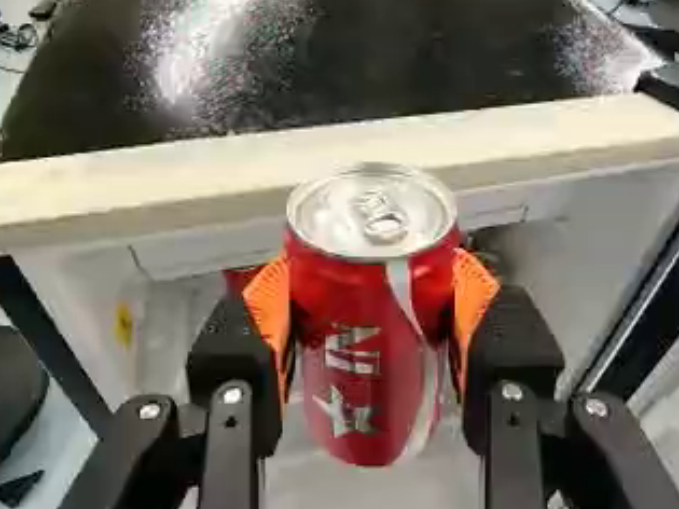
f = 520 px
The estimated depth of the red can near column 378, row 372 from the camera is one hundred seventy millimetres.
The span of the red can near column 378, row 372 from edge to edge is forty-five millimetres.
Physically, the red can near column 378, row 372 is about one hundred thirteen millimetres in length.
